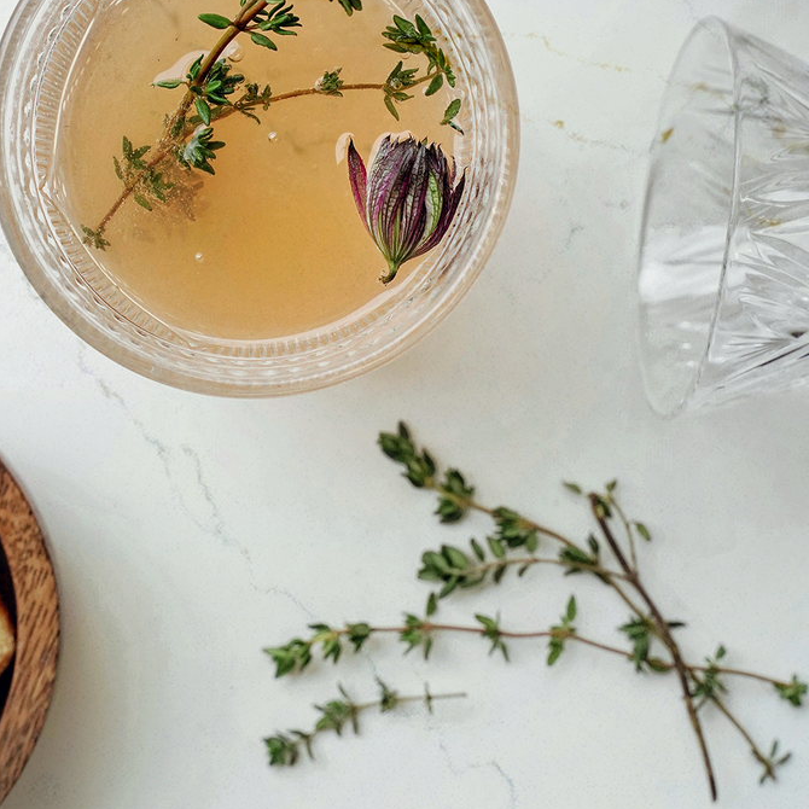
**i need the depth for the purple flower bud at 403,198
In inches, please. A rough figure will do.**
Approx. 12 in

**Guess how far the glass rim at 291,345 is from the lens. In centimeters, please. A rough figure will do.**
Approx. 32 cm

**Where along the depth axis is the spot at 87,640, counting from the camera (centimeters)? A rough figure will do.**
Approx. 34 cm

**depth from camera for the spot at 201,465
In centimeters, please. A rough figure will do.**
Approx. 34 cm

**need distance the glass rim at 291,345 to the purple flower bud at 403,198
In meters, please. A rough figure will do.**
Approx. 0.04 m

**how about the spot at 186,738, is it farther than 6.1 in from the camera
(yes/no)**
Yes

